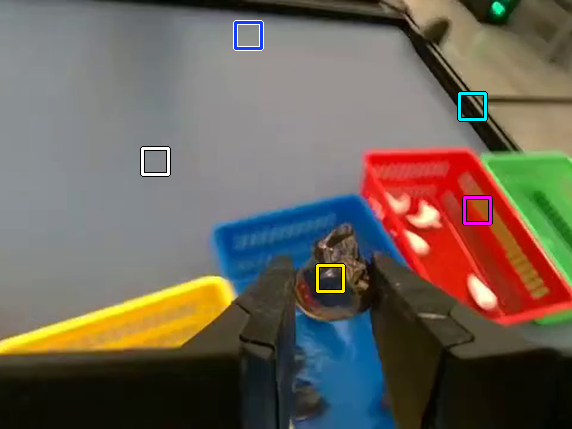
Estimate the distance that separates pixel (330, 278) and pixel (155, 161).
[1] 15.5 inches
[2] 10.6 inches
[2]
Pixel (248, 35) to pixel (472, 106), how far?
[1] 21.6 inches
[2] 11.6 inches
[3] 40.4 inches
[2]
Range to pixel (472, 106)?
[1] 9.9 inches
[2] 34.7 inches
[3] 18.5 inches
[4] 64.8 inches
[3]
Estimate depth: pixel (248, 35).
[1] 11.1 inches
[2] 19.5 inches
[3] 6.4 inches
[2]
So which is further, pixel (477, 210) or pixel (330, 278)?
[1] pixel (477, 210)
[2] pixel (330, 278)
[1]
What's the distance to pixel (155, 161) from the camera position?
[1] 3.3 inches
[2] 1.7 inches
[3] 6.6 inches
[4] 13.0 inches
[4]
